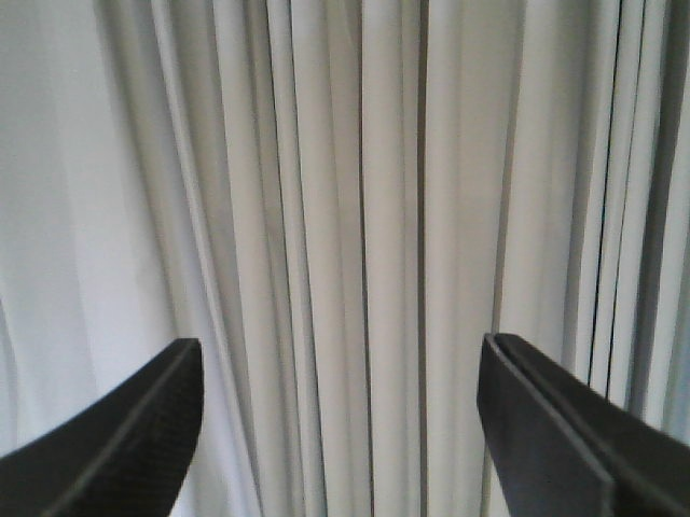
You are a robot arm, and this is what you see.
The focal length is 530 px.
Who's farther from the camera here, pixel (253, 167) or pixel (267, 470)?
[1] pixel (267, 470) [2] pixel (253, 167)
Answer: 1
I want to know how far pixel (422, 312) is from the camera.
[1] 233 centimeters [2] 108 centimeters [3] 500 centimeters [4] 50 centimeters
Answer: 2
Is pixel (243, 321) farther from the camera than pixel (533, 485)?
[1] Yes [2] No
Answer: 1
From this vantage point, how far off is pixel (174, 97)?
[1] 179 centimeters [2] 88 centimeters
Answer: 2
How far into the scene is pixel (332, 367), counting from the camera?
[1] 106 centimeters [2] 192 centimeters [3] 632 centimeters [4] 349 centimeters
Answer: 1
